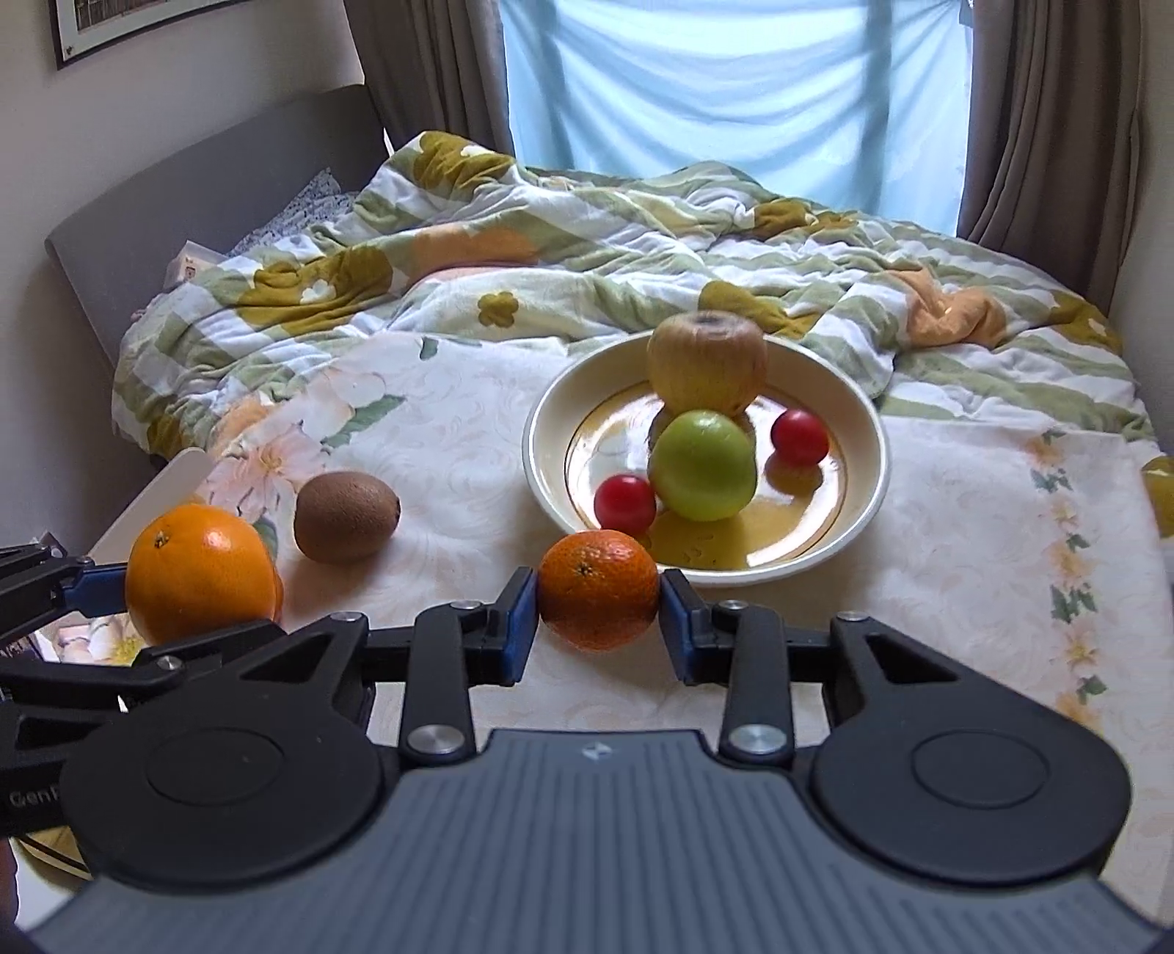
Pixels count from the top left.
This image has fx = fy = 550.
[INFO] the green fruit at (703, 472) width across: 0.050 m
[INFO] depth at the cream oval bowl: 0.329 m
